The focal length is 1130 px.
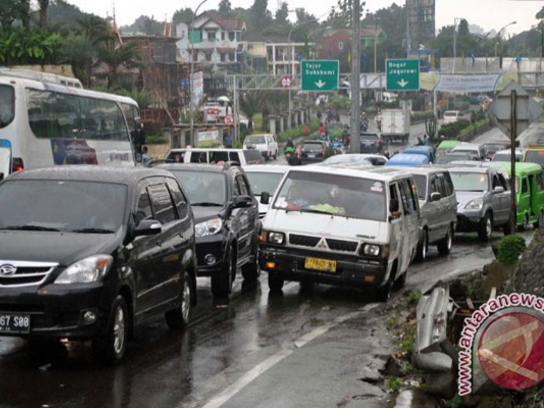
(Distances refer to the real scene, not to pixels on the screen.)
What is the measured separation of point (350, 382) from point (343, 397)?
2.03 ft

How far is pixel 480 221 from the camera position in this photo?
83.3 ft

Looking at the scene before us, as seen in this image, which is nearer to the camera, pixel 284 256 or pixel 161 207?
pixel 161 207

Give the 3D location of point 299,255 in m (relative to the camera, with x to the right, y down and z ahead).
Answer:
(0.37, 0.69, 15.06)

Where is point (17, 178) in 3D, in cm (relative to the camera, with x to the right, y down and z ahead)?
(-248, -25, 1102)

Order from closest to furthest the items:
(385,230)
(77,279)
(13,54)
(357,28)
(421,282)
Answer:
(77,279) → (385,230) → (421,282) → (357,28) → (13,54)

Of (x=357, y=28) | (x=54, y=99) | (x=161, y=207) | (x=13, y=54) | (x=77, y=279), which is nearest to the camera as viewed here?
(x=77, y=279)

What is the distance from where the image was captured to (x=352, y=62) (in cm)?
3969

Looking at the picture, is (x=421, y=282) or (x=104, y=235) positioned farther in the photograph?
(x=421, y=282)

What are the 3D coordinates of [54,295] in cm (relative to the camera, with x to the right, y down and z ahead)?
(-182, 76, 944)

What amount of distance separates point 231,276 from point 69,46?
43.2 metres

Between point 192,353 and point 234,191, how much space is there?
553 centimetres

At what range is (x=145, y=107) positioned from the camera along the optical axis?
64179 millimetres

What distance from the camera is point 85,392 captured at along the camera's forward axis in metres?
8.97

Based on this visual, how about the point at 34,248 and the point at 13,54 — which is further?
the point at 13,54

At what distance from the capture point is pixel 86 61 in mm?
57146

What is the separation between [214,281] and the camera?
14.9 meters

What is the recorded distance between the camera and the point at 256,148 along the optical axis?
6881cm

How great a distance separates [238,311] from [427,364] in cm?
513

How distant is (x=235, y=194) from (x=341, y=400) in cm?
739

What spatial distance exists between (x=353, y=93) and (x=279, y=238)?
84.1ft

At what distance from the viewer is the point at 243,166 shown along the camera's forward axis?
22.6 meters

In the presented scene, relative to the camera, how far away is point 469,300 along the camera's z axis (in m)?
12.0
